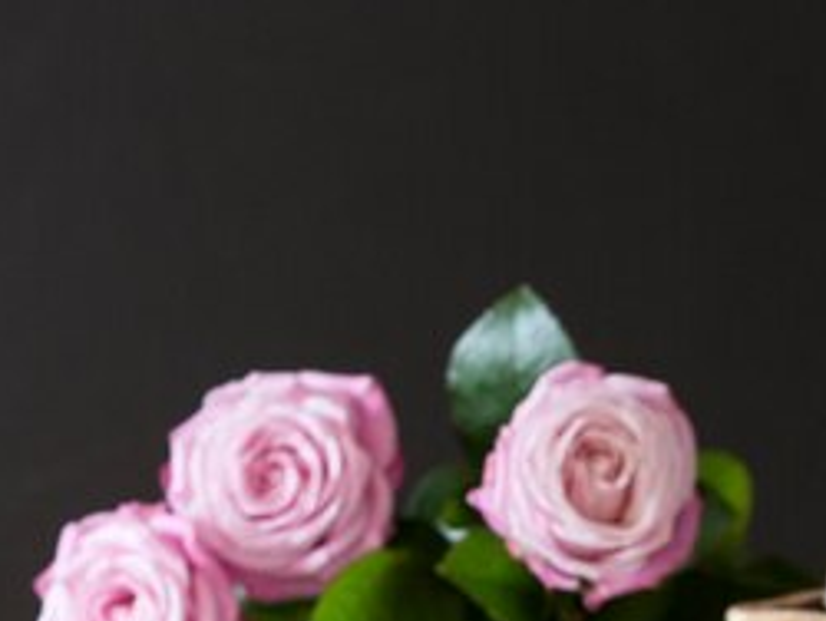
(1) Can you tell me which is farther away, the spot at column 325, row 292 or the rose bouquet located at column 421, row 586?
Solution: That would be the spot at column 325, row 292.
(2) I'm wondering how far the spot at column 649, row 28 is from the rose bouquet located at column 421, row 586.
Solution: Looks like 0.45 metres.
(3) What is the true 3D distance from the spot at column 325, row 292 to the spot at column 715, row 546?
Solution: roughly 0.44 metres
